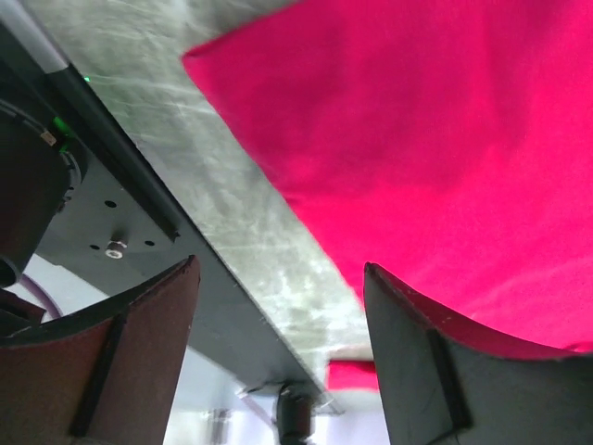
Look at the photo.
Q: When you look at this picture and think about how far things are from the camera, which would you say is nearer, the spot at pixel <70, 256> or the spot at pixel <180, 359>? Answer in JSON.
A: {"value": "spot at pixel <180, 359>"}
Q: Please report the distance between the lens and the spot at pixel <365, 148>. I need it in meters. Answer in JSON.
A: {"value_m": 0.16}
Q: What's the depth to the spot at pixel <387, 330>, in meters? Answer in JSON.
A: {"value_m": 0.11}
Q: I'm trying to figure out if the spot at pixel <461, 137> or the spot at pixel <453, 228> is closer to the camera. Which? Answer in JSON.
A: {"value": "spot at pixel <461, 137>"}
